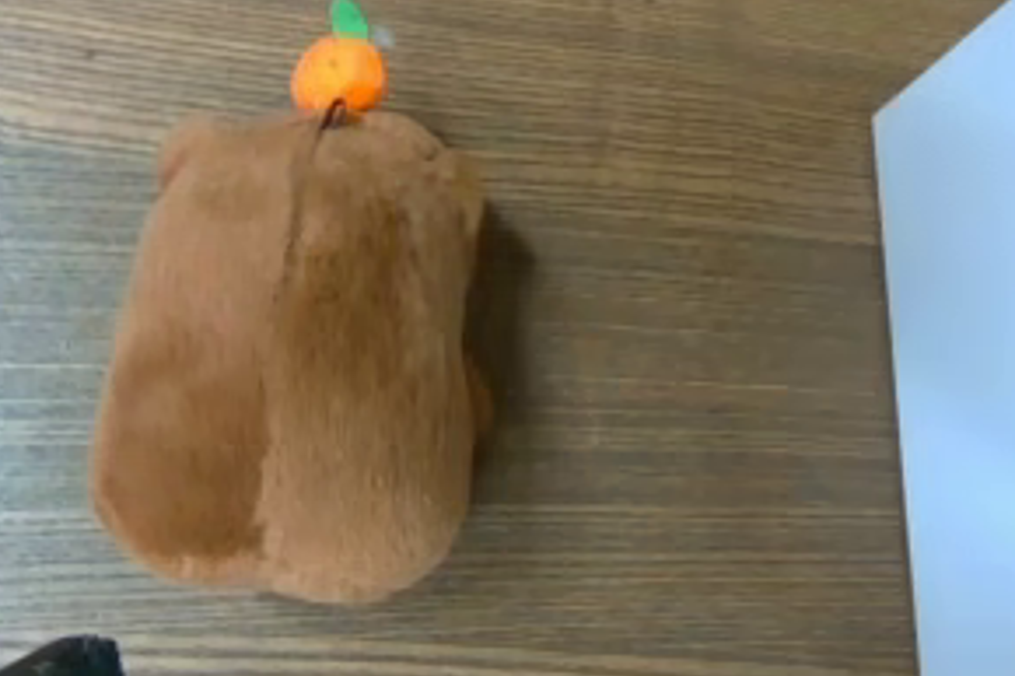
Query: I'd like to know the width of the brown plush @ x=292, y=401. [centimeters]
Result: 6.9
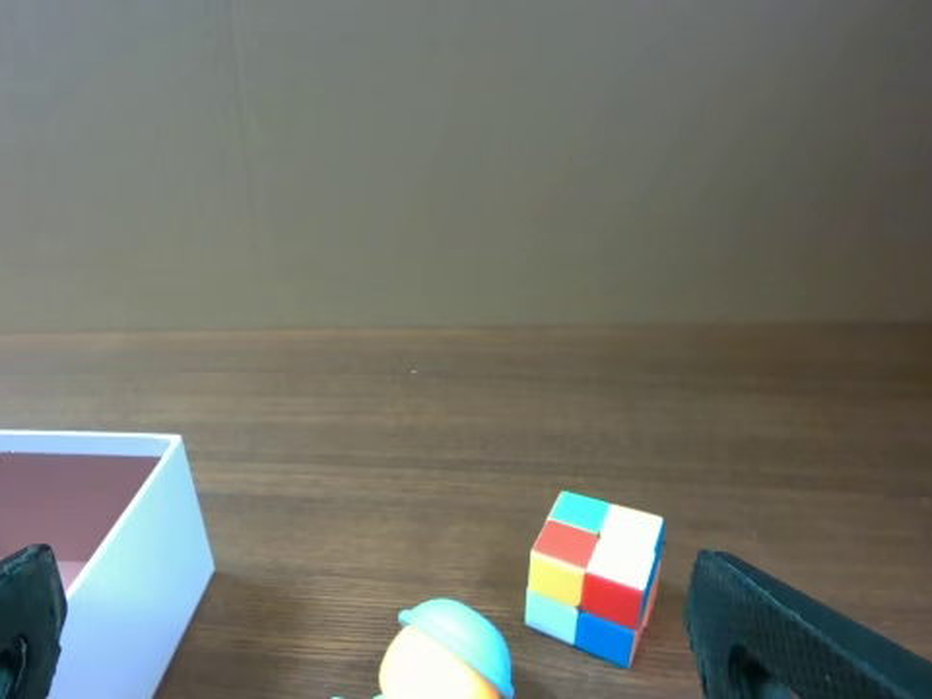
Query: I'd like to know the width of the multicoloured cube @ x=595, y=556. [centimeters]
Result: 5.1
